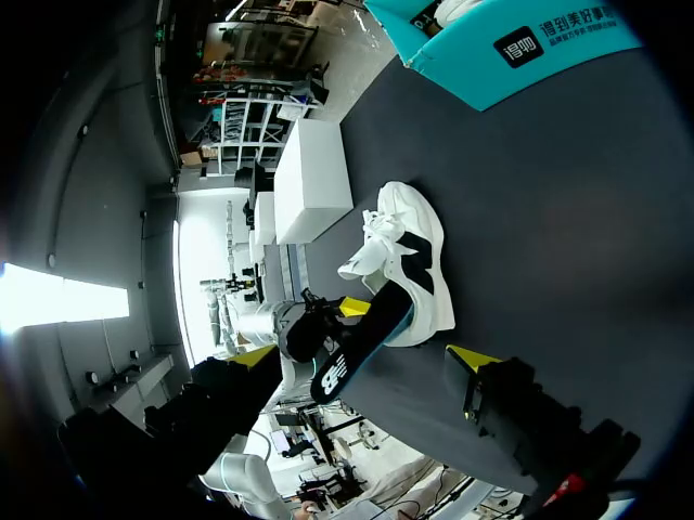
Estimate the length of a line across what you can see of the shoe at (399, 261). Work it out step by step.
Physical span ≈ 24.4 cm
Endpoints: (365, 211), (445, 329)
Span in the image = √((445 - 365)² + (329 - 211)²) = 143 px
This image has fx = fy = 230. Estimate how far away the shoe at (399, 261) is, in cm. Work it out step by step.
Distance from the camera = focal length × physical span / span in the image = 230 × 24.4 / 143 = 39.2 cm
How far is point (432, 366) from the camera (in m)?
0.40
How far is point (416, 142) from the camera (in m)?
0.38
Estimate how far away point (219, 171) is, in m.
3.90
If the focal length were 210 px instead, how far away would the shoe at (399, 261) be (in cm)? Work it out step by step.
Distance from the camera = focal length × physical span / span in the image = 210 × 24.4 / 143 = 35.8 cm
